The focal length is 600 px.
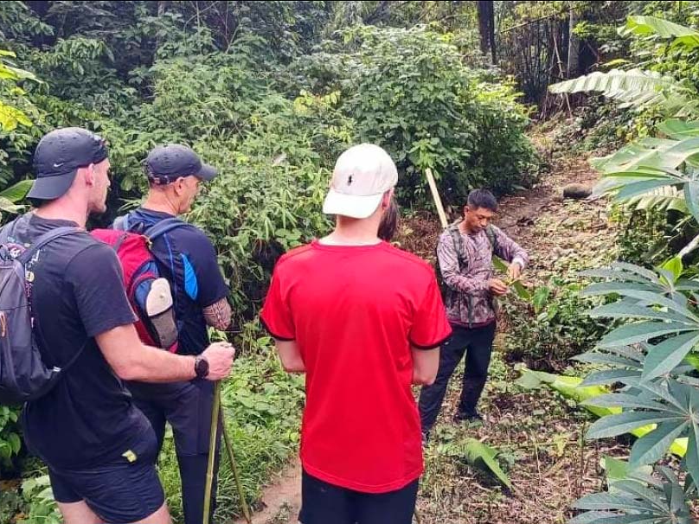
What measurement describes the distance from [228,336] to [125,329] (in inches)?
155

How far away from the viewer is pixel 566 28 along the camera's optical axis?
14256 mm

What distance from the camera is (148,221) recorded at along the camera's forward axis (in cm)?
275

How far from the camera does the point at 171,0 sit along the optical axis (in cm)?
874

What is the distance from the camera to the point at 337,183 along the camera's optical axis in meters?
2.01

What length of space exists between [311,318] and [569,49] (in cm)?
1415

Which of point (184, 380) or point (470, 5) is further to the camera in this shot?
point (470, 5)

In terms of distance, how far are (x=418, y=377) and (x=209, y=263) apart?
3.66ft

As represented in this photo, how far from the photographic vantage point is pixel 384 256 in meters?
1.94

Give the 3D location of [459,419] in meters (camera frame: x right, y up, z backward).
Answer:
(0.82, -1.18, -4.46)

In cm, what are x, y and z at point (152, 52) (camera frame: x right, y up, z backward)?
(-270, 289, -841)

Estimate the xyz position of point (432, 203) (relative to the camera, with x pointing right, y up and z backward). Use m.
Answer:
(1.18, 0.83, -8.48)

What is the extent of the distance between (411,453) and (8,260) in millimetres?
1537

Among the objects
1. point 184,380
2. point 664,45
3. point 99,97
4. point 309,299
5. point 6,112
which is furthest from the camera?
point 99,97

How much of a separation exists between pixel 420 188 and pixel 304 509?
21.5ft

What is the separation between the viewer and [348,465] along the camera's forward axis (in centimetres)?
205

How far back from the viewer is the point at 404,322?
6.40 feet

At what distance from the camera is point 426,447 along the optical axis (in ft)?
13.5

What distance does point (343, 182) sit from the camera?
1997 mm

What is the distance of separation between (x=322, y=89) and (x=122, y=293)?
735cm

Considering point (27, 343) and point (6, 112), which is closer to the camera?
point (27, 343)

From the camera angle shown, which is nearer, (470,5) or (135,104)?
(135,104)

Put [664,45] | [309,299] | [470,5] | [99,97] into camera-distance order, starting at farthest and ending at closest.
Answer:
[470,5]
[99,97]
[664,45]
[309,299]
